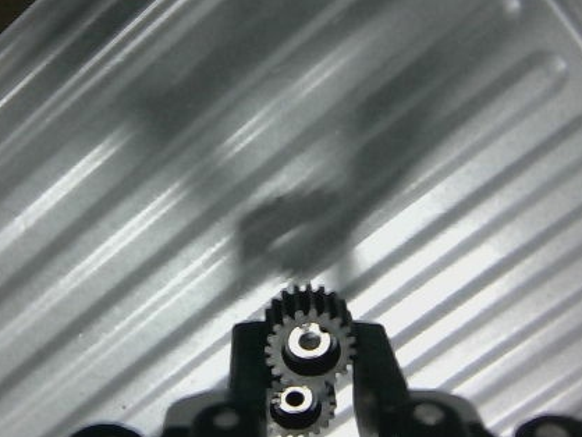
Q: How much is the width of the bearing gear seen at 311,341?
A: approx. 20 millimeters
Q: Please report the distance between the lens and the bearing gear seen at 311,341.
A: approx. 151 millimeters
